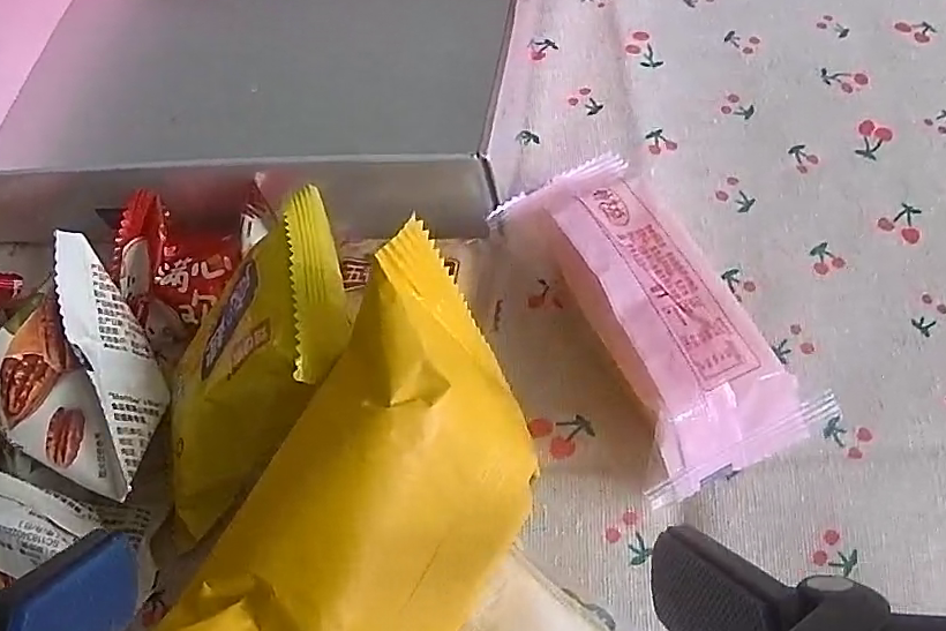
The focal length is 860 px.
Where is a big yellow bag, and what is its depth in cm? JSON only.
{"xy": [320, 613], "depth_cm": 15.4}
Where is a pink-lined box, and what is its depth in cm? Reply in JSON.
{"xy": [320, 8], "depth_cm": 33.8}
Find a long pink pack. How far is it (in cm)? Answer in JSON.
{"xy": [723, 405], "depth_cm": 19.3}
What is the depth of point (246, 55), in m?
0.34
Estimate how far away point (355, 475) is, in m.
0.16
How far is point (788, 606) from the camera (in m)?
0.09
